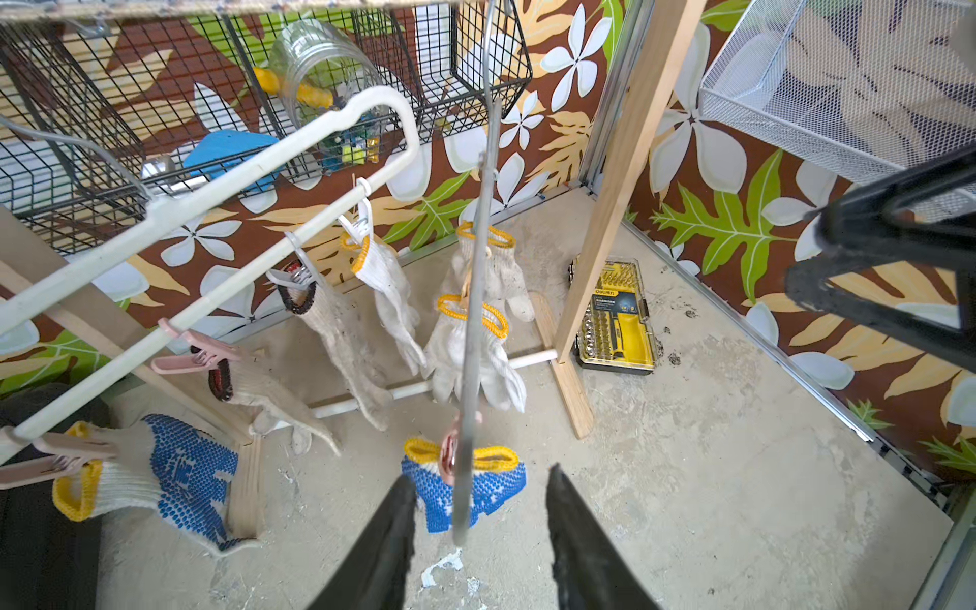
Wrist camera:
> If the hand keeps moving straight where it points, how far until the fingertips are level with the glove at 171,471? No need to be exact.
142 mm.
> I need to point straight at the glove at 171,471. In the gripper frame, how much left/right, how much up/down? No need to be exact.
276 mm left / 174 mm down.
